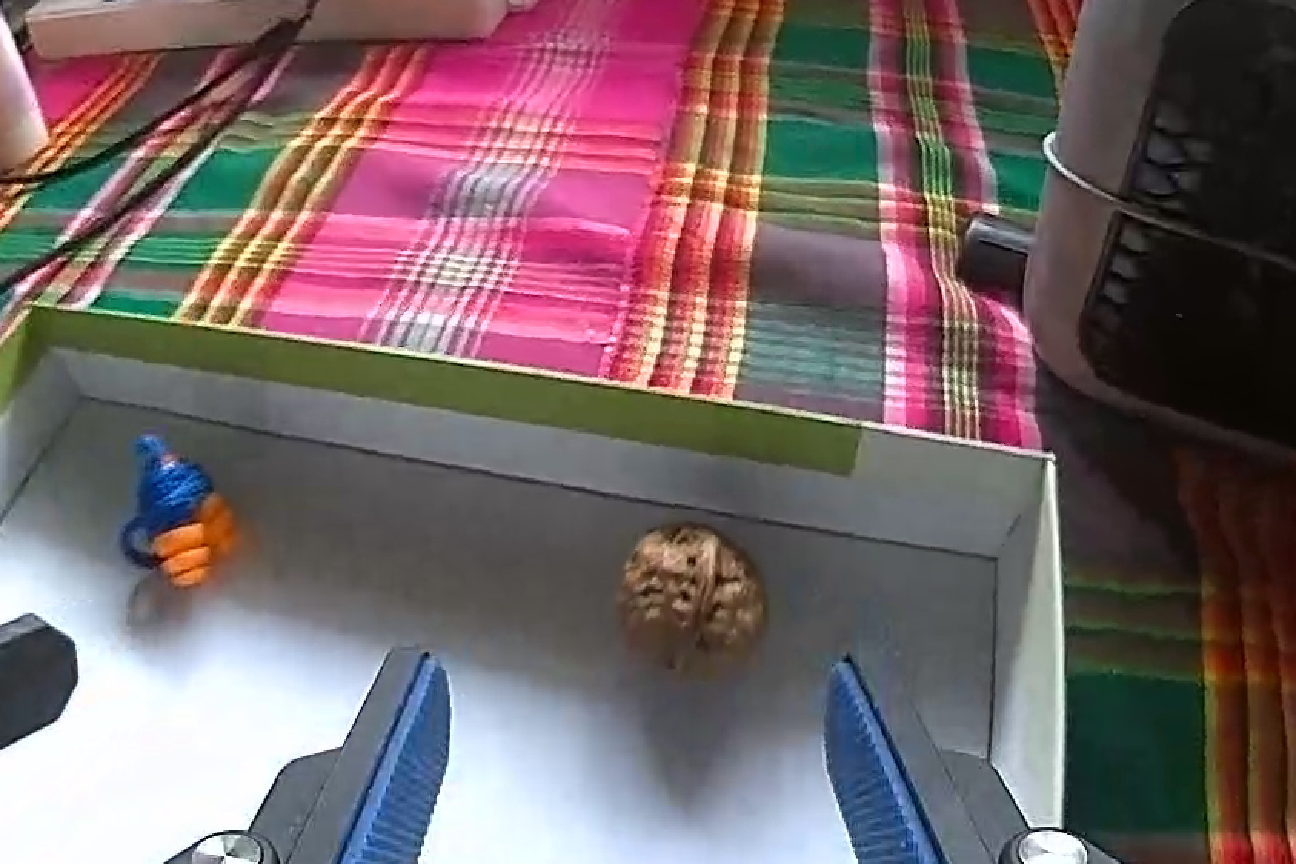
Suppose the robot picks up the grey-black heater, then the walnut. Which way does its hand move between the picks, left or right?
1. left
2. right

1

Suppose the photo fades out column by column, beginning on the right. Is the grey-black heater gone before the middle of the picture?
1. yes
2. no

1

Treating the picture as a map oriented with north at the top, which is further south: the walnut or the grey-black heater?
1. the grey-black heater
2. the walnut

2

